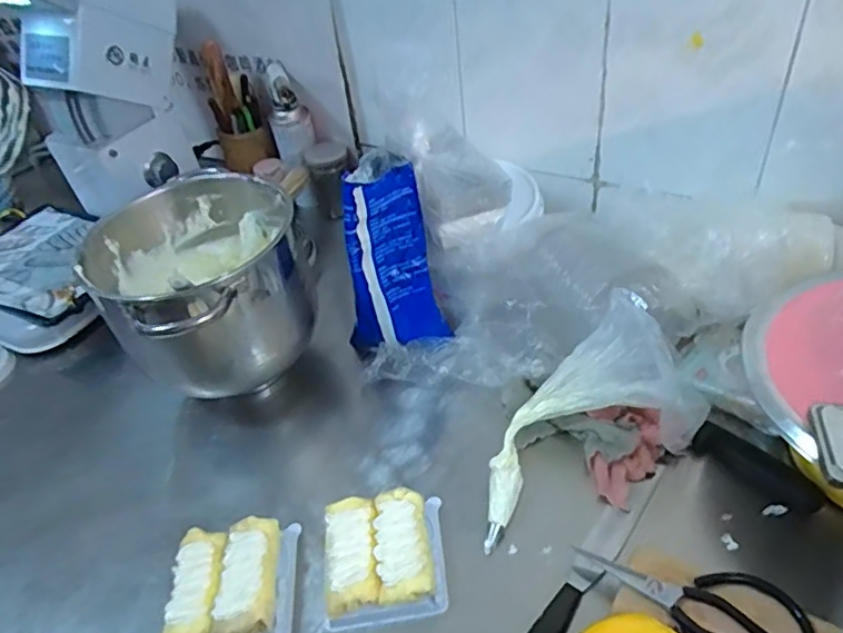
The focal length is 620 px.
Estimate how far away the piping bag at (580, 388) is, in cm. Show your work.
Edge pixels: (665, 333), (485, 553)
Physical size: about 27.8 cm
Size in the image = sqrt((665 - 485)^2 + (553 - 333)^2) = 284 px
Depth = focal length * physical size / size in the image = 620 * 27.8 / 284 = 60.7 cm
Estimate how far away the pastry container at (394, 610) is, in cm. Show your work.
Edge pixels: (439, 498), (325, 630)
Physical size: about 16.3 cm
Size in the image = sqrt((439 - 325)^2 + (630 - 498)^2) = 174 px
Depth = focal length * physical size / size in the image = 620 * 16.3 / 174 = 58.1 cm
